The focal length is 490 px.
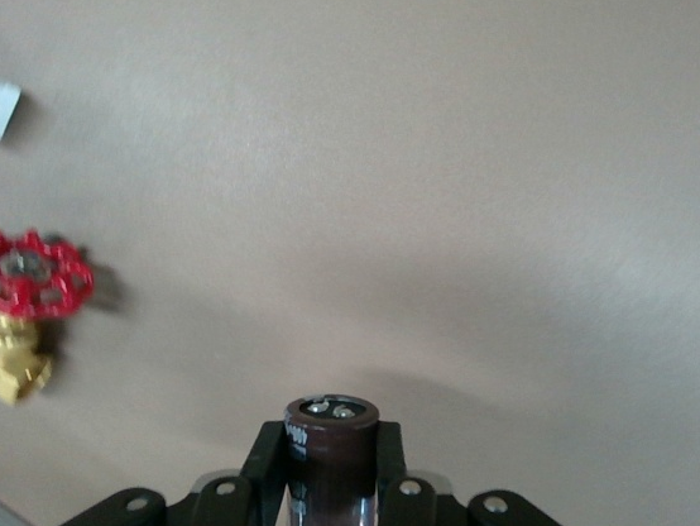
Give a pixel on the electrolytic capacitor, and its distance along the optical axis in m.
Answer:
(330, 481), 0.138 m

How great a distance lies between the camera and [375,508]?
14.5 centimetres

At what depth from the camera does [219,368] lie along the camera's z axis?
0.776 ft

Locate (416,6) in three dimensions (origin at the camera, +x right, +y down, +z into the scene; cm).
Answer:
(2.9, -11.2, 21.7)

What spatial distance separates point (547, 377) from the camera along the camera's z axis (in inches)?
9.17

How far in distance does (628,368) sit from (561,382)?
3.3 cm

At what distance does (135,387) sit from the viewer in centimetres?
23.9

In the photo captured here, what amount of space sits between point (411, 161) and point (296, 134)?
0.175 ft

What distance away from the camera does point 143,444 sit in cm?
24.2

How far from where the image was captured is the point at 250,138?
0.738ft

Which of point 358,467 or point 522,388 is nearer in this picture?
point 358,467

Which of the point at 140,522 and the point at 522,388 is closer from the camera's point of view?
the point at 140,522

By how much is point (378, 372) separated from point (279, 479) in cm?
9.6

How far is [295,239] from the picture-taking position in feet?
0.75

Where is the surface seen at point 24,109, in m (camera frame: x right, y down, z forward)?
(-0.147, -0.069, 0.226)

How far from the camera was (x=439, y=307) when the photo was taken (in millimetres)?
231

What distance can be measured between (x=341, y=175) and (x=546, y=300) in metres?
0.11
